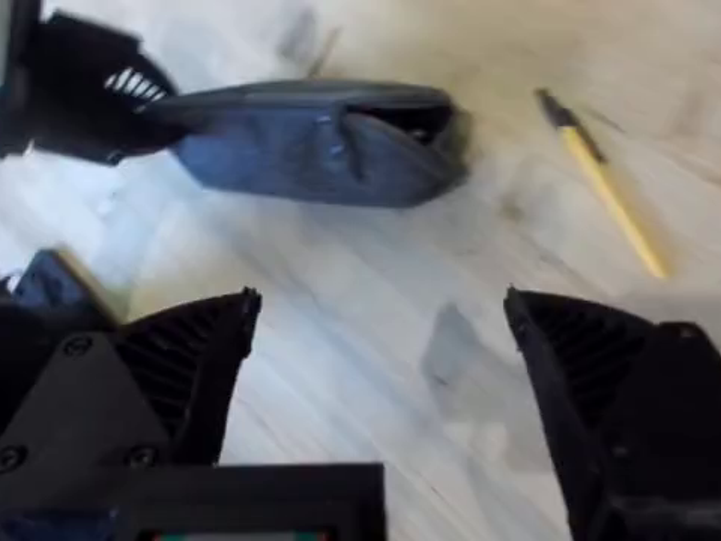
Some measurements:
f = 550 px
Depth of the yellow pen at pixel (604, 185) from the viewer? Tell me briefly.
Looks like 35.2 centimeters.

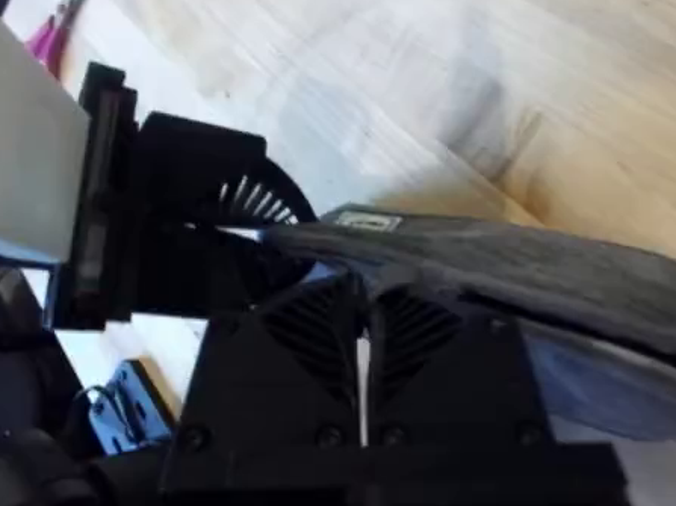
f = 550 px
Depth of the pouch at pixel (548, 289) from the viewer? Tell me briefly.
Looks like 18.9 centimeters.

